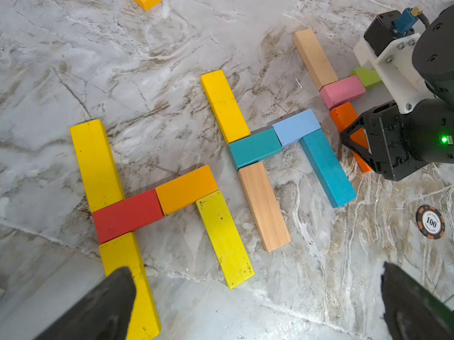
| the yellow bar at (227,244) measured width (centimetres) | 2.8 |
